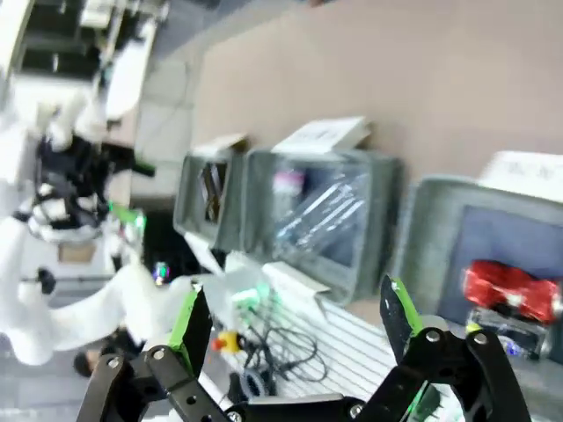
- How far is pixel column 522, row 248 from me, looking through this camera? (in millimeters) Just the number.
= 294
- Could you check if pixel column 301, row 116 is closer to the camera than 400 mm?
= No
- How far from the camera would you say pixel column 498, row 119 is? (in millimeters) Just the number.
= 317
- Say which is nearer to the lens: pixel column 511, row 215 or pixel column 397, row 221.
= pixel column 511, row 215
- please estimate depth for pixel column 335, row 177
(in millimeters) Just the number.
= 513
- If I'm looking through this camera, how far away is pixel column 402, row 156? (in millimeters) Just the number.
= 443
